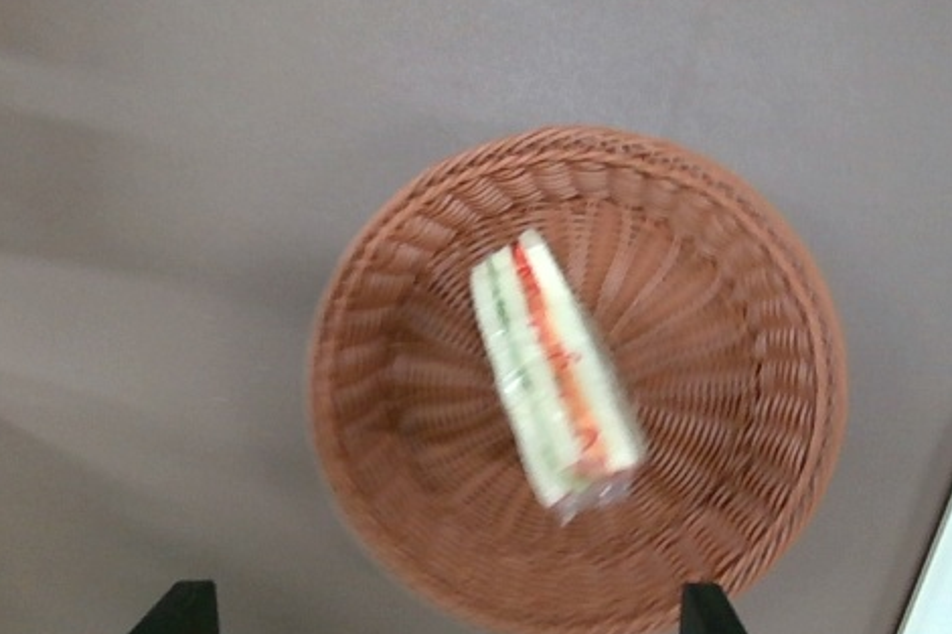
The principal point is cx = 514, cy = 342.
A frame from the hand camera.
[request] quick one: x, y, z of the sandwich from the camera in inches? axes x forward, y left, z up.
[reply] (15.0, -0.8, -0.7)
